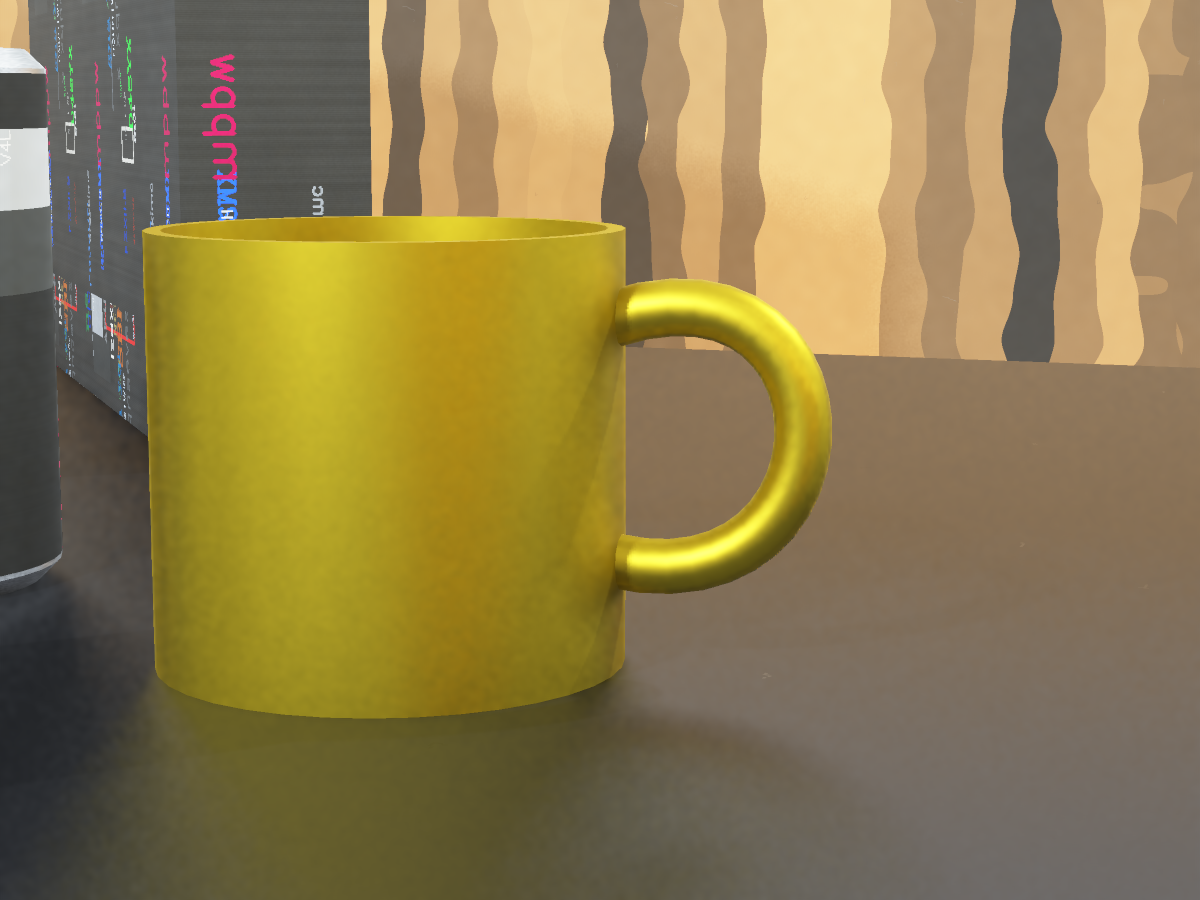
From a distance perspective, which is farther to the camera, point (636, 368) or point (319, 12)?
point (636, 368)

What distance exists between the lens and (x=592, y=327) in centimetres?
39.5

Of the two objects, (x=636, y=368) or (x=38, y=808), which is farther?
(x=636, y=368)

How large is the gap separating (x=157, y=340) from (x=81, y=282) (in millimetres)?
424

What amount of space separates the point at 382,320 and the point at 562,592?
57 mm

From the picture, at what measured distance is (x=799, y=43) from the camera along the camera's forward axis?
125.0cm

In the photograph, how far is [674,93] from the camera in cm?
127.7

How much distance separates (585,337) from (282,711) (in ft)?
0.261

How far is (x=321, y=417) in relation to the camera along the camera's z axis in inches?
14.83

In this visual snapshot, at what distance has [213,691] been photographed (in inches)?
15.47

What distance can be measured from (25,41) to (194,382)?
108.1 centimetres

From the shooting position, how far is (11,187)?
0.467 m

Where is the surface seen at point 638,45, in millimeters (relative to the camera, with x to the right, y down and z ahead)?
(21, -220, 1280)

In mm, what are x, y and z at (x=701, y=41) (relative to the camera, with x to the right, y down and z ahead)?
(55, -220, 1268)

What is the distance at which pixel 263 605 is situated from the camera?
1.262 feet

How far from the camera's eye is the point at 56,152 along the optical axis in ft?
2.783

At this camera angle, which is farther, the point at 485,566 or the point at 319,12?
the point at 319,12

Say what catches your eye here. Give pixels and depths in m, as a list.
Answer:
- mug (425, 458): 0.378 m
